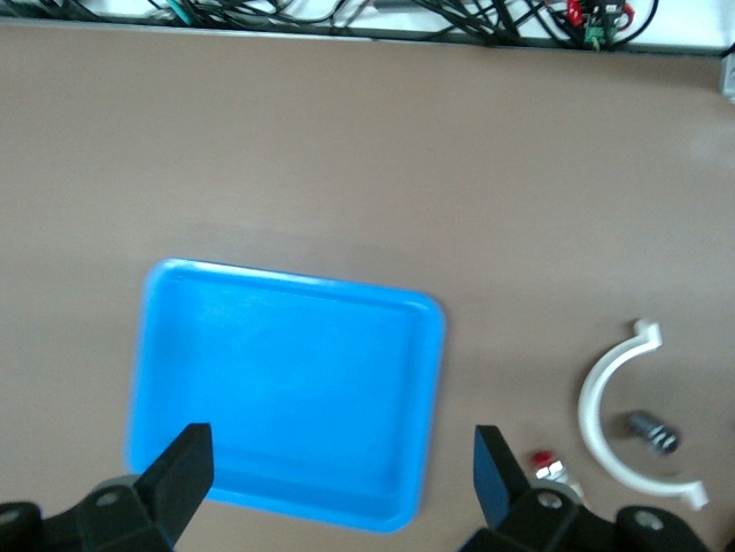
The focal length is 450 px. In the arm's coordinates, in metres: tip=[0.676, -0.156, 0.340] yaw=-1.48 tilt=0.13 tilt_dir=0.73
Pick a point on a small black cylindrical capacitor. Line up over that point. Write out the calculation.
Small black cylindrical capacitor: pixel (644, 424)
Going straight down, the gripper lands at: (386, 340)
Error right in the image ≈ 0.265 m
Error up in the image ≈ -0.085 m
Image right, in the arm's axes = (cos(yaw), sin(yaw)) = (cos(-1.48), sin(-1.48)) = (0.091, -0.996)
Image up, in the arm's axes = (-sin(yaw), cos(yaw)) = (0.996, 0.091)
Move = error right × image right + error up × image up = 0.265 × (0.091, -0.996) + (-0.085) × (0.996, 0.091) = (-0.061, -0.272) m
Goal = tip + move = (0.676, -0.156) + (-0.061, -0.272) = (0.615, -0.428) m
Distance to move = √((-0.061)² + (-0.272)²) = 0.279 m
Lined up before moving (within 0.02 m)? 0.279 ≥ 0.02, so no
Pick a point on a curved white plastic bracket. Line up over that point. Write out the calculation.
Curved white plastic bracket: pixel (647, 339)
Going straight down, the gripper lands at: (386, 340)
Error right in the image ≈ 0.273 m
Error up in the image ≈ 0.001 m
Image right, in the arm's axes = (cos(yaw), sin(yaw)) = (cos(-1.48), sin(-1.48)) = (0.091, -0.996)
Image up, in the arm's axes = (-sin(yaw), cos(yaw)) = (0.996, 0.091)
Move = error right × image right + error up × image up = 0.273 × (0.091, -0.996) + 0.001 × (0.996, 0.091) = (0.026, -0.272) m
Goal = tip + move = (0.676, -0.156) + (0.026, -0.272) = (0.702, -0.428) m
Distance to move = √(0.026² + (-0.272)²) = 0.273 m
Lined up before moving (within 0.02 m)? 0.273 ≥ 0.02, so no
